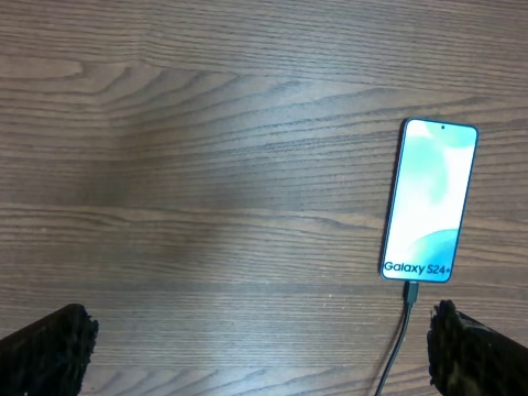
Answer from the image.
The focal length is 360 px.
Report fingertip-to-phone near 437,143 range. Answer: about 303 millimetres
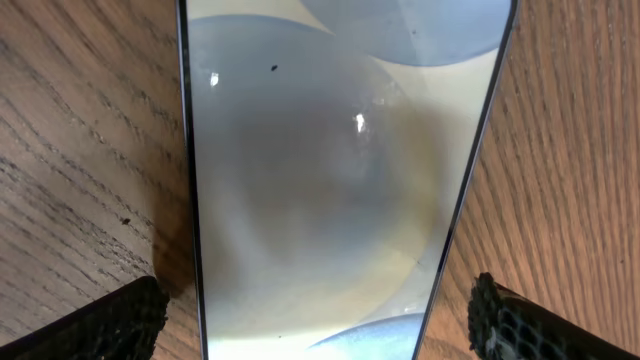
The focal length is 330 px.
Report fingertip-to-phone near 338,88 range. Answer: about 59 millimetres
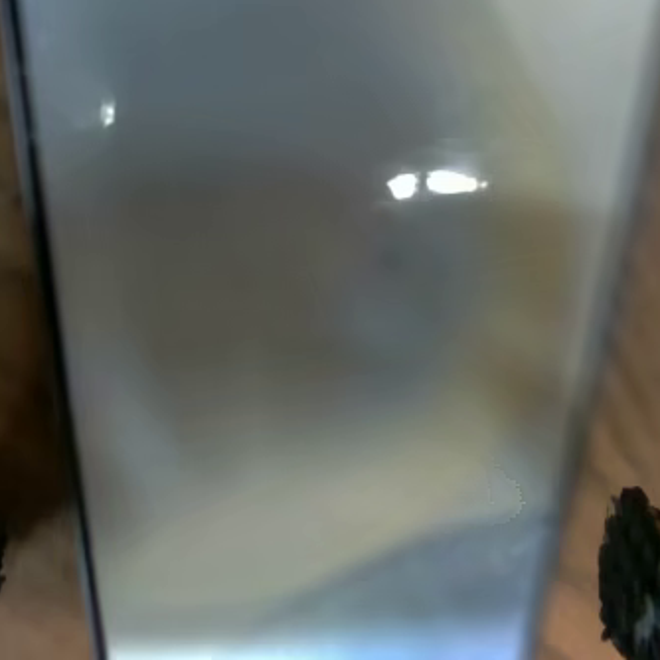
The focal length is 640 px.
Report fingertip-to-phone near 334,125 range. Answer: about 59 millimetres
